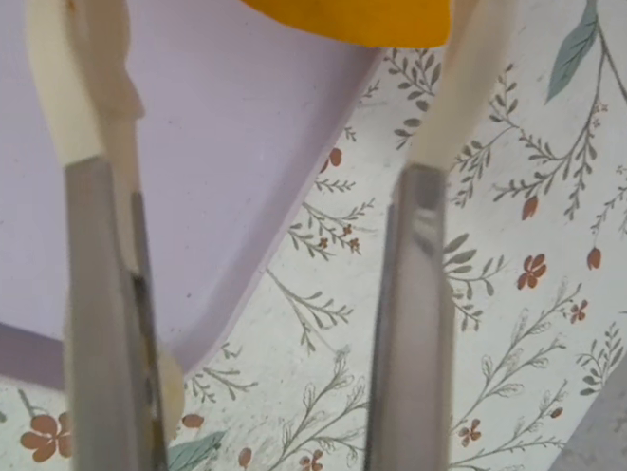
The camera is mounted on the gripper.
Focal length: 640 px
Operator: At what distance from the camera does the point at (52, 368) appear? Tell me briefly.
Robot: The depth of the point at (52, 368) is 19.3 cm.
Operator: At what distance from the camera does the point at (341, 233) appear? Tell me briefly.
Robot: The depth of the point at (341, 233) is 23.6 cm.
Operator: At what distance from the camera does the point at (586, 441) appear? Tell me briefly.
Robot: The depth of the point at (586, 441) is 42.6 cm.
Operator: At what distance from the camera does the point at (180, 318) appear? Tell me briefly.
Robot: The depth of the point at (180, 318) is 21.3 cm.
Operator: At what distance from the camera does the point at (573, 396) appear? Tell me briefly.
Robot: The depth of the point at (573, 396) is 34.8 cm.
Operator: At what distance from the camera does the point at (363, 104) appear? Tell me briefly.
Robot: The depth of the point at (363, 104) is 22.0 cm.
